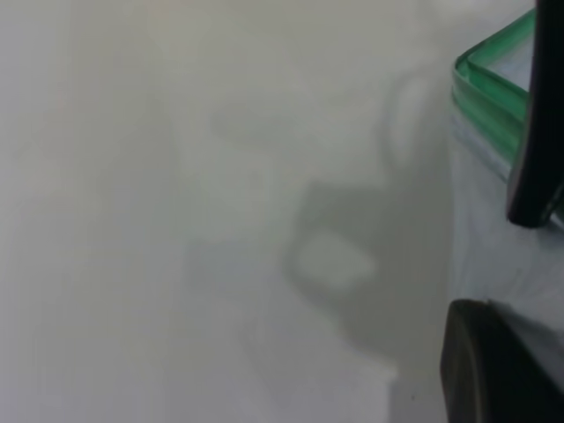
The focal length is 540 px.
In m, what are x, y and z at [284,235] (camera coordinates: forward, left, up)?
(0.298, 0.002, -0.010)

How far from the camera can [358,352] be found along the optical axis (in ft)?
0.872

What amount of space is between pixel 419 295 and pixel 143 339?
0.146 metres

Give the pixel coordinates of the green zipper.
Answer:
(489, 88)

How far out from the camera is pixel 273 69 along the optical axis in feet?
1.131

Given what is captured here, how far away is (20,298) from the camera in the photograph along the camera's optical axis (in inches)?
12.19

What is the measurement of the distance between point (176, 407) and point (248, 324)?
53 mm

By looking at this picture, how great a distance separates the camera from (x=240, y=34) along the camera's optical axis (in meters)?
0.360

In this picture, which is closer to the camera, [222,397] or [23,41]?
[222,397]

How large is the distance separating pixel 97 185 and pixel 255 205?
0.331ft

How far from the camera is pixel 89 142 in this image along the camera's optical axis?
345mm

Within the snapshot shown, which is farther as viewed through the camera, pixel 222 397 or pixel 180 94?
pixel 180 94

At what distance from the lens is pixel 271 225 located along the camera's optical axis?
30.2 cm

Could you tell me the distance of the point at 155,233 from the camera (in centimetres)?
31.2

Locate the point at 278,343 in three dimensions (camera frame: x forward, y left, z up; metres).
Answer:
(0.275, 0.005, -0.064)

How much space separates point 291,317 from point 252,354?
2.7 centimetres

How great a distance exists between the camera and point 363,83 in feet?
1.079
